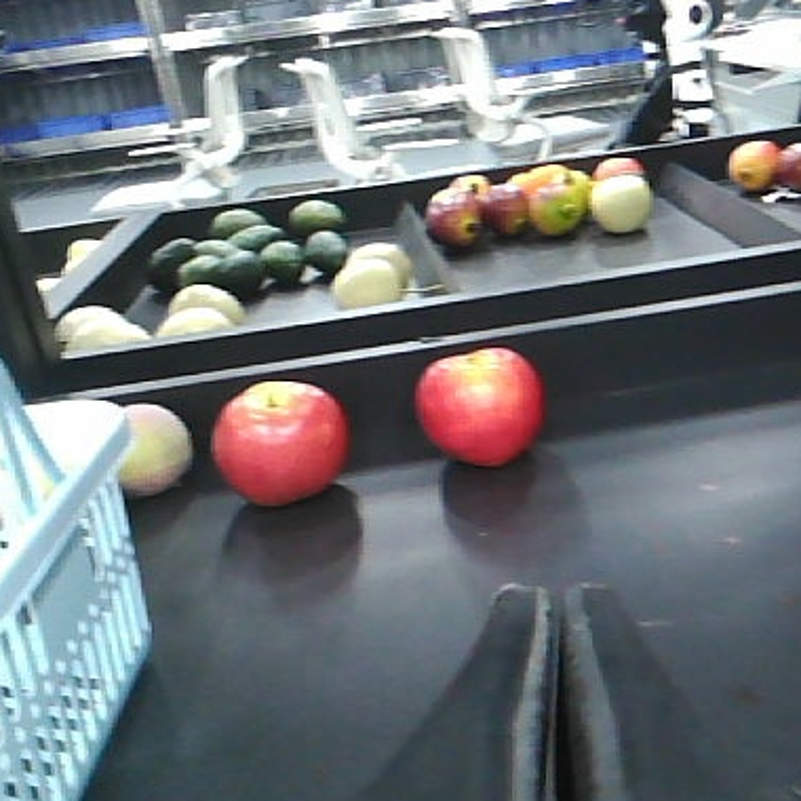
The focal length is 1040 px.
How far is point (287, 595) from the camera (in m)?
0.683
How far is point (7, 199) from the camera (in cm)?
91.3
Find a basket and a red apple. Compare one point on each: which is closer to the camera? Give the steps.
Basket: at (17, 631), depth ≈ 45.6 cm
Red apple: at (279, 435), depth ≈ 76.9 cm
Depths: 45.6 < 76.9
Answer: basket
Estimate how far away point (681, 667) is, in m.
0.563
